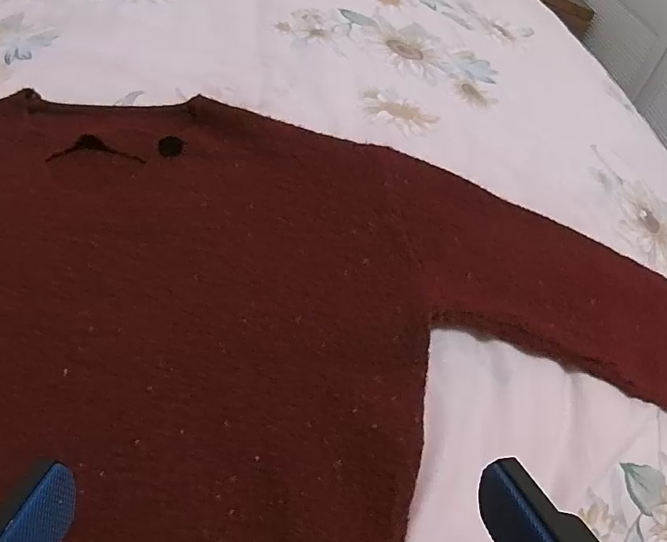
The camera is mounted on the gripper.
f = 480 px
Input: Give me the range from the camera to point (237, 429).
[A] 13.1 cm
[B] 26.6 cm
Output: B
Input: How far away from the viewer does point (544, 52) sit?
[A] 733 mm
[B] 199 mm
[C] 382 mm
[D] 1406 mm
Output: A
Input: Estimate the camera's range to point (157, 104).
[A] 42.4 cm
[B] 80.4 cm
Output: A
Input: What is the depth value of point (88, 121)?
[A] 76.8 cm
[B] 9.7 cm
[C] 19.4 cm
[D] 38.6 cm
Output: D
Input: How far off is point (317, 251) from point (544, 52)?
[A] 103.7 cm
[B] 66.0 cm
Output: B
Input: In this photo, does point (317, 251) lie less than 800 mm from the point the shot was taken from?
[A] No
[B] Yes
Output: B
